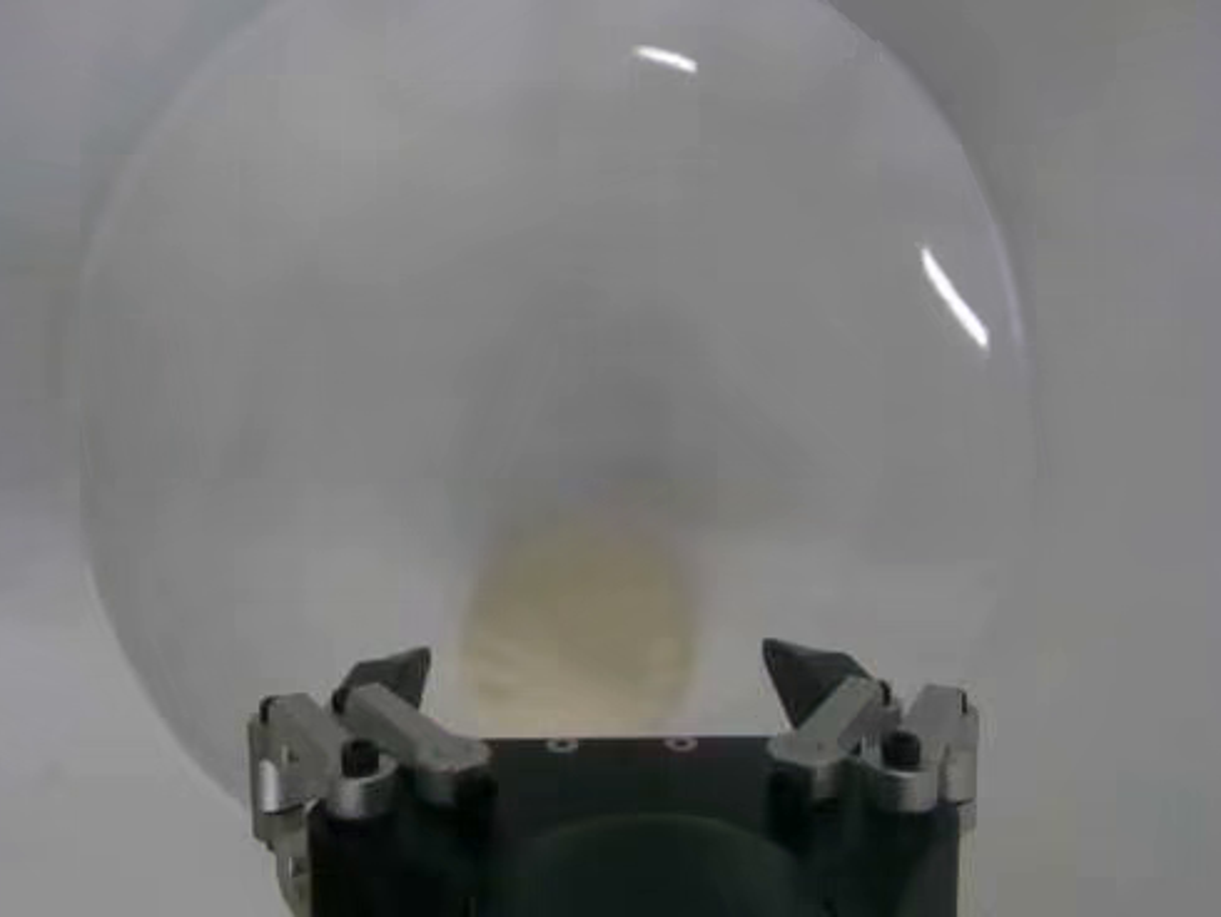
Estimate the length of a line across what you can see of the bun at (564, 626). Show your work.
Physical size ≈ 8.3 cm
Opposite edges: (464, 626), (696, 626)
Size in the image = 696 - 464 = 232 px
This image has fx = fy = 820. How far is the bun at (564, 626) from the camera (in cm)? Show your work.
Depth = focal length × physical size / size in the image = 820 × 8.3 / 232 = 29.3 cm
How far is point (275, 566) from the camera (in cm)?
26.2
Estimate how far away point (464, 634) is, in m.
0.28
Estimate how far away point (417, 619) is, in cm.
27.5
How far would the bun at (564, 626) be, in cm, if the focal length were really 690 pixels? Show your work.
Depth = focal length × physical size / size in the image = 690 × 8.3 / 232 = 24.7 cm
